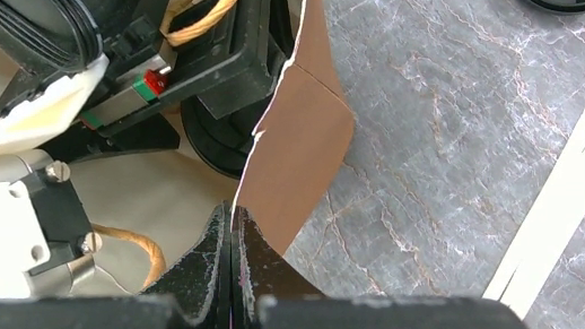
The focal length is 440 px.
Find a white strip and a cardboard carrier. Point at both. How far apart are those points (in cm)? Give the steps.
White strip: pixel (573, 185), depth ≈ 34.0 cm
Cardboard carrier: pixel (162, 195), depth ≈ 26.8 cm
Offset across the image ≈ 30.7 cm
Depth offset = 34.0 - 26.8 = 7.2 cm
Total distance = √(offset across the image² + depth offset²) = √(30.7² + 7.2²) = 31.5 cm
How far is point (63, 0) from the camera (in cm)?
13.7
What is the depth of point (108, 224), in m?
0.233
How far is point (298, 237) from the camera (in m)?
0.373
